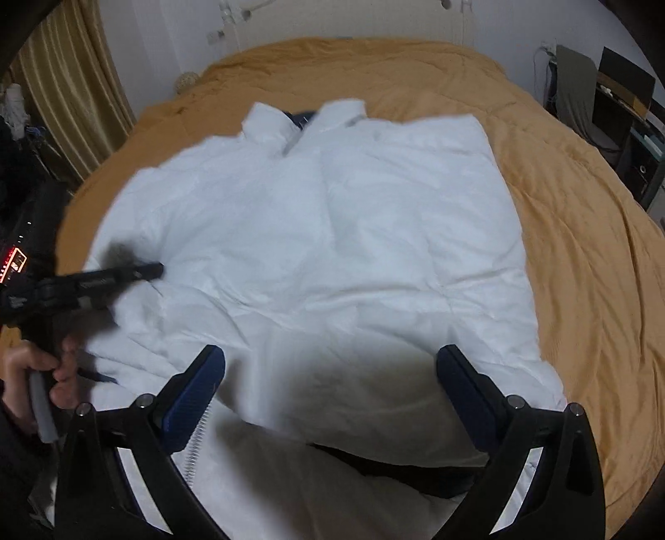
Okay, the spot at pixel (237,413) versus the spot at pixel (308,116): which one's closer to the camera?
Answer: The spot at pixel (237,413).
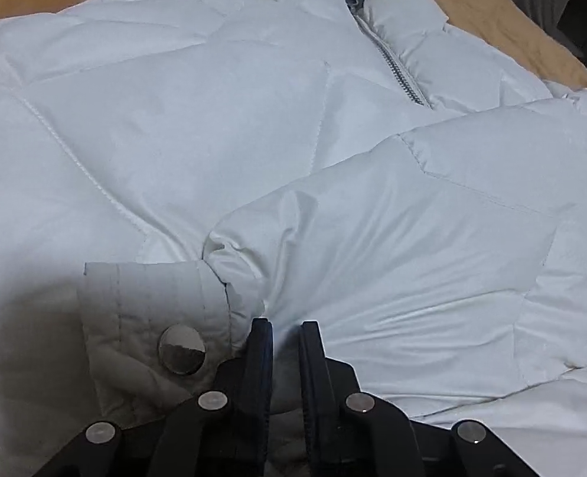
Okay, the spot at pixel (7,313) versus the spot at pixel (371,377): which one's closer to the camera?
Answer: The spot at pixel (7,313).
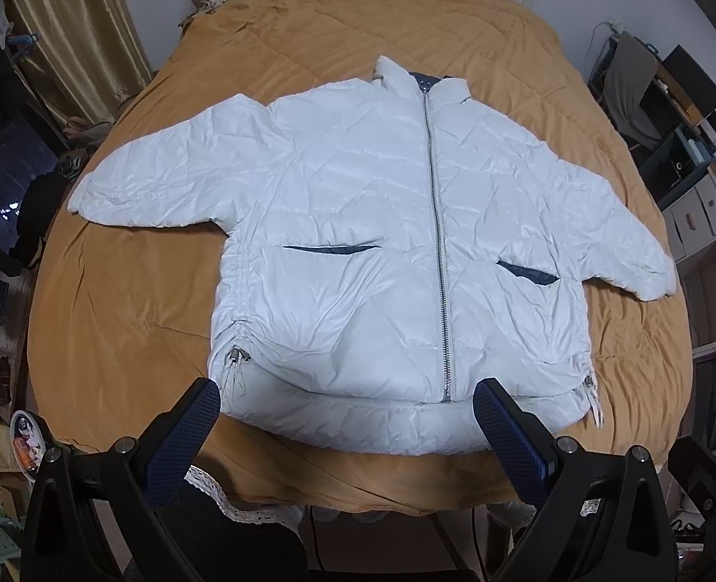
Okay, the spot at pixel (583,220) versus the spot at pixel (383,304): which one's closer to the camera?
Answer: The spot at pixel (383,304).
